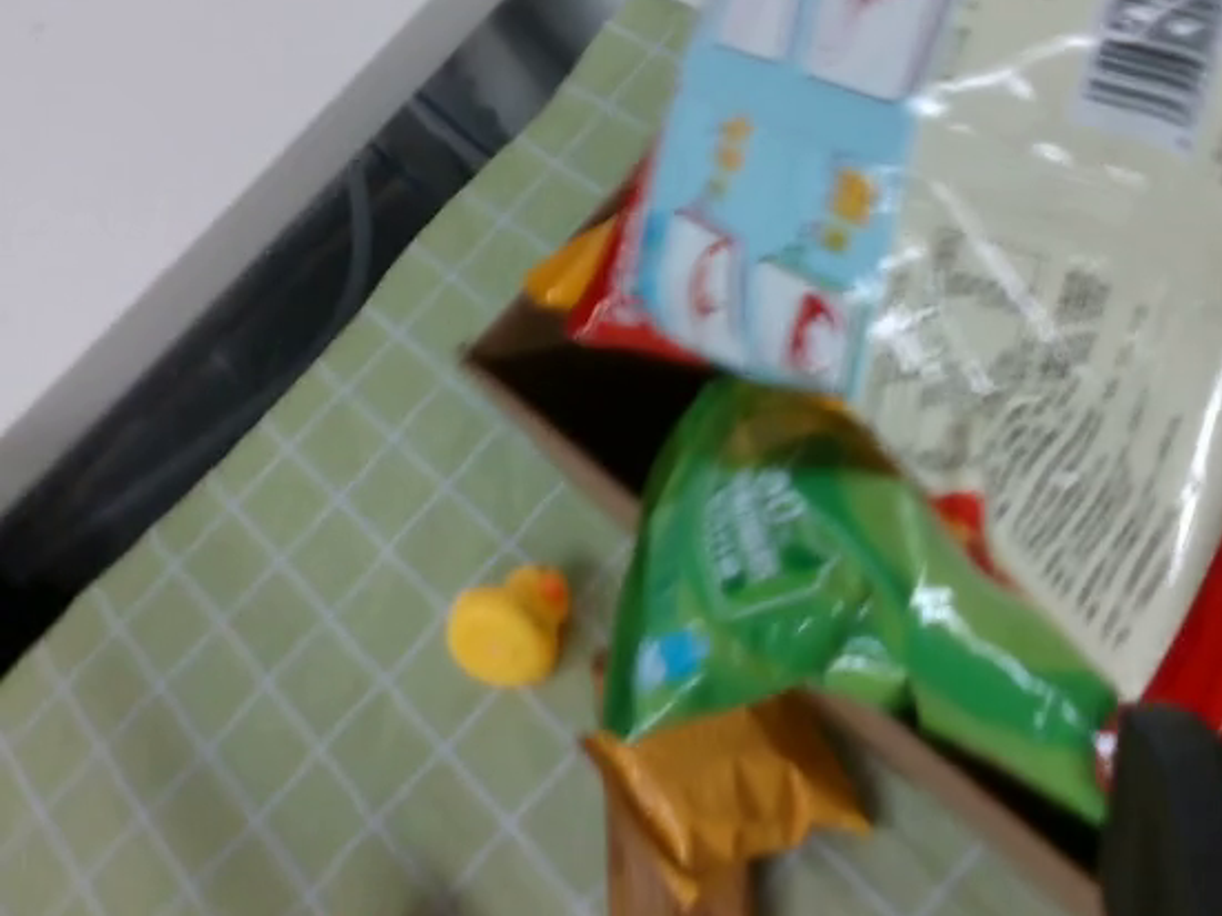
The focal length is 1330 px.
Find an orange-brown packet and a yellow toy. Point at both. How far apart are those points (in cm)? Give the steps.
Orange-brown packet: at (726, 788), depth ≈ 43.6 cm
Yellow toy: at (504, 630), depth ≈ 51.0 cm
Gap in the image plane ≈ 9.2 cm
Depth gap = 51.0 - 43.6 = 7.4 cm
Distance = √(gap in the image plane² + depth gap²) = √(9.2² + 7.4²) = 11.8 cm
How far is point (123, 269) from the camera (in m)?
0.678
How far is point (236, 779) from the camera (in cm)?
55.4
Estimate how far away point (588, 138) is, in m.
0.632
